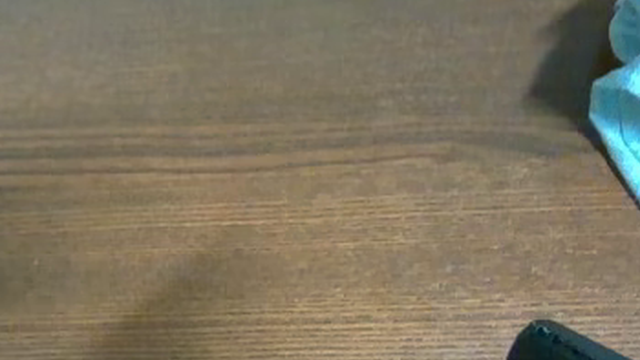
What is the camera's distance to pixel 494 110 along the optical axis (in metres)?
0.30

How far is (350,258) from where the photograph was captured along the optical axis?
0.799ft

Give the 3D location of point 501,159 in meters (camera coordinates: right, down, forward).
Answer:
(0.078, -0.008, 0.278)

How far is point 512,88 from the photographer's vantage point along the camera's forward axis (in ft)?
1.00

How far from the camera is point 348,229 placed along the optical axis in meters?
0.25

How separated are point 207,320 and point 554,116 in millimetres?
185

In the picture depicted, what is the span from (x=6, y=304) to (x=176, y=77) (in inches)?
5.54

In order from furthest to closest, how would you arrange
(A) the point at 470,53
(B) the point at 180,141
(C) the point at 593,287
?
(A) the point at 470,53 > (B) the point at 180,141 > (C) the point at 593,287

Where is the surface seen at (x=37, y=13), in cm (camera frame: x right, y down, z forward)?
(-16.3, -9.7, 32.9)

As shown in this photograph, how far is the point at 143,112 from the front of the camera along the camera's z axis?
28.6 centimetres

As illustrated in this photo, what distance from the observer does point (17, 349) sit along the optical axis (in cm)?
21.0

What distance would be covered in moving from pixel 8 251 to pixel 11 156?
0.177 feet

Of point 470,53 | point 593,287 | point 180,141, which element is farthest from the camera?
point 470,53

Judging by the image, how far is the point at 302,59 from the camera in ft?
1.02

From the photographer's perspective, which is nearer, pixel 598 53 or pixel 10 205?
pixel 10 205

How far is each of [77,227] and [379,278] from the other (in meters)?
0.13

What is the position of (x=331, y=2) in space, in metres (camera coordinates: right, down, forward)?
(0.005, -0.097, 0.341)

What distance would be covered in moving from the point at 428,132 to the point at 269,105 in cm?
7.5

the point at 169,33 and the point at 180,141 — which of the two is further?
the point at 169,33

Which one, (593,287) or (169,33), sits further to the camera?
(169,33)

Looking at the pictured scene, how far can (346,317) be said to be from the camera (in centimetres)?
22.8

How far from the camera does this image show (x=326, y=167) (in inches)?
10.67

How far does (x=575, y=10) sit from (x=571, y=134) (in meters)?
0.09
